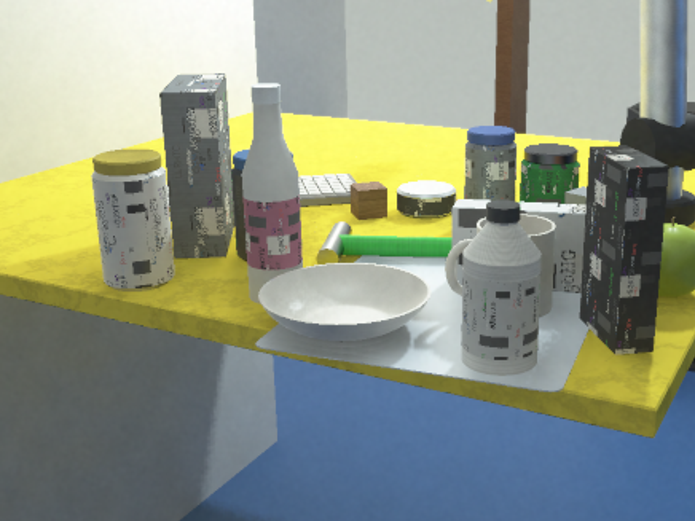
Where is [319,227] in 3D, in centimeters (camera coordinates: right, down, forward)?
(-3.7, -4.6, 129.3)

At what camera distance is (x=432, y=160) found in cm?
165.7

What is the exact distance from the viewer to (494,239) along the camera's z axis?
81.9 cm

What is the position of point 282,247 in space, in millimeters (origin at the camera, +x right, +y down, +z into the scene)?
(-68, -14, 1006)

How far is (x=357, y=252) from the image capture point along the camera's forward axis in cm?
115.7

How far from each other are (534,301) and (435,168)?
79.1cm

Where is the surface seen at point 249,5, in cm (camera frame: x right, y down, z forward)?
(-21.3, -55.8, 208.2)

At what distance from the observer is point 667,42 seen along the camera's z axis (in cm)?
119.7

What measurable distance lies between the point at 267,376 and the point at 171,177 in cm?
127.2

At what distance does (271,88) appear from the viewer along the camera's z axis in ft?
3.169

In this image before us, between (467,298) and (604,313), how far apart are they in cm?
14.8

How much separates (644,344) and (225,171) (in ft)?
1.901

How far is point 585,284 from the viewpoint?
93.6 centimetres

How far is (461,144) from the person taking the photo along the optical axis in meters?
1.776

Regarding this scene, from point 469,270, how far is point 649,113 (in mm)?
531

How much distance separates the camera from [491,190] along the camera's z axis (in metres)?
1.229

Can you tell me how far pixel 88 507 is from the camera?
6.115 feet
